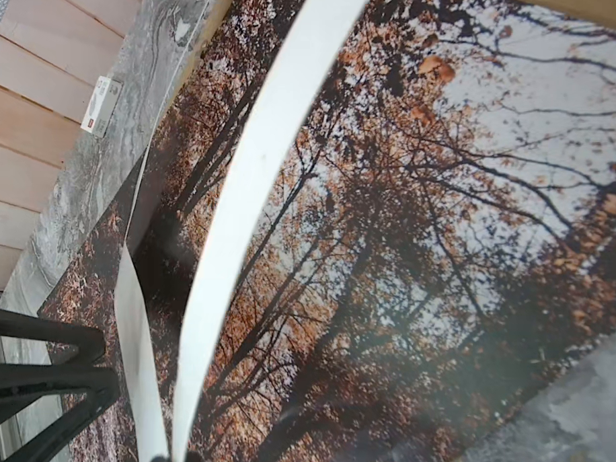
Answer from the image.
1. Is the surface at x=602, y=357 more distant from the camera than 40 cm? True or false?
False
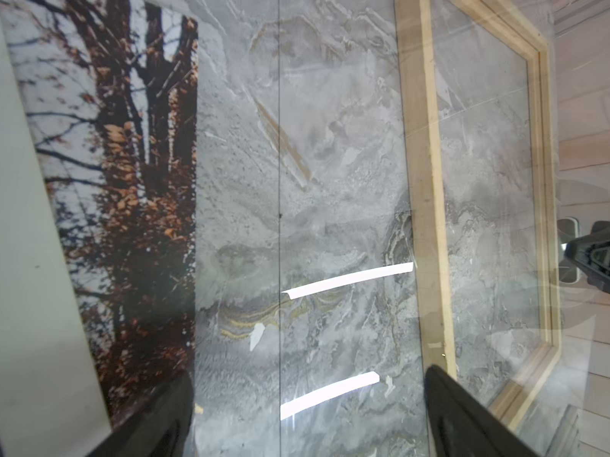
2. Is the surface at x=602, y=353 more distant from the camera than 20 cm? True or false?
True
